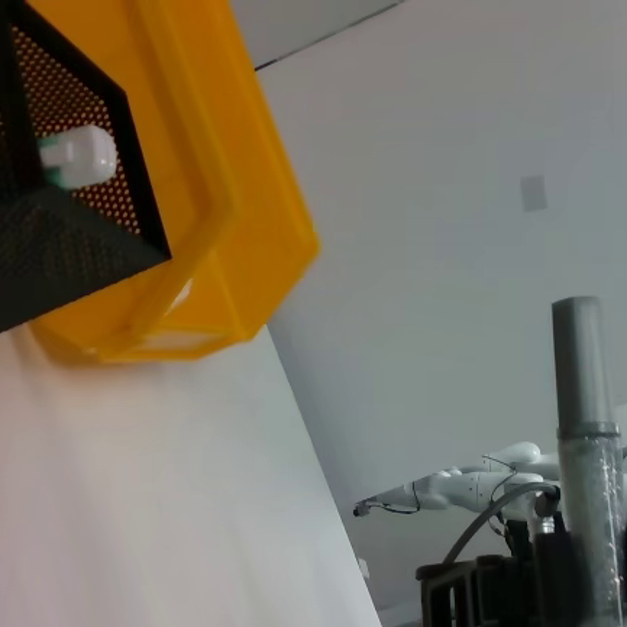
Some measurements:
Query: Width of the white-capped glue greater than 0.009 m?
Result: yes
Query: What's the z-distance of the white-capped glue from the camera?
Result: 0.246 m
